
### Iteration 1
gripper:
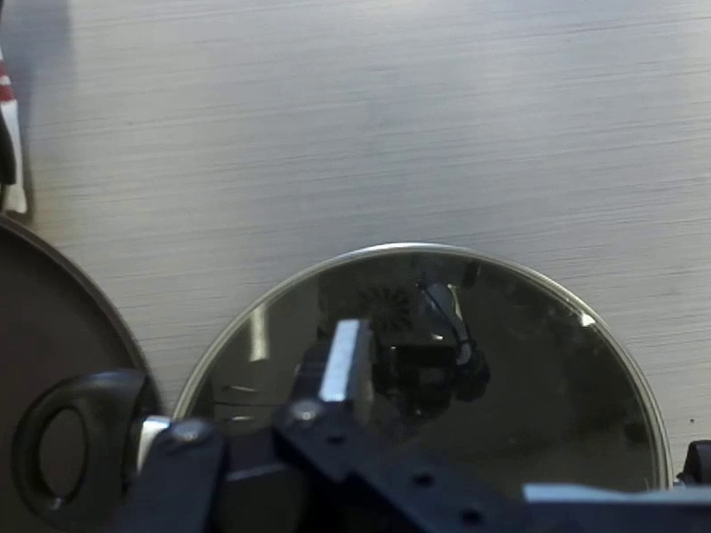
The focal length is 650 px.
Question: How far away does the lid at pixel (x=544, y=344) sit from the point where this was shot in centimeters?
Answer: 33


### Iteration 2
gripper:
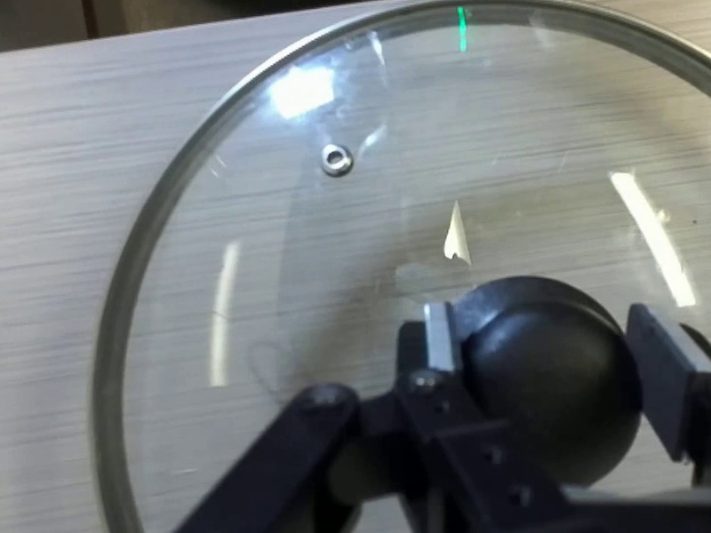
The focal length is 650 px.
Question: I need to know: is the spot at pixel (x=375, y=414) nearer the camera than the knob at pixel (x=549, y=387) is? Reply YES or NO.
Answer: YES

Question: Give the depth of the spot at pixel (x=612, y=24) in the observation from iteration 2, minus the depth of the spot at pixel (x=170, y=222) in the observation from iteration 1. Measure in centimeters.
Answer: -24

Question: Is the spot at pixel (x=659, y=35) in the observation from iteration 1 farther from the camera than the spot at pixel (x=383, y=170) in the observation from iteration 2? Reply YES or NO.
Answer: YES

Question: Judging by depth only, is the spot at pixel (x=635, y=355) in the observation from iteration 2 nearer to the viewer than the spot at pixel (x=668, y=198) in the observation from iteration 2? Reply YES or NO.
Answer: YES

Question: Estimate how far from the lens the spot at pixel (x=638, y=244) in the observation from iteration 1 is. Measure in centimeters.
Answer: 43

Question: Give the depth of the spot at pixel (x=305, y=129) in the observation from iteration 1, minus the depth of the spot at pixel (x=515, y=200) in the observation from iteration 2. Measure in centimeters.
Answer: 18

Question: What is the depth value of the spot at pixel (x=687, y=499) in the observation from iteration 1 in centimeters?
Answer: 9

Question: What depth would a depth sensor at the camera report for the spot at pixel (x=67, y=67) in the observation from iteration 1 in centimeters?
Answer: 44

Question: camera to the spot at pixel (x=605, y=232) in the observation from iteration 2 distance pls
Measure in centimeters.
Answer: 26

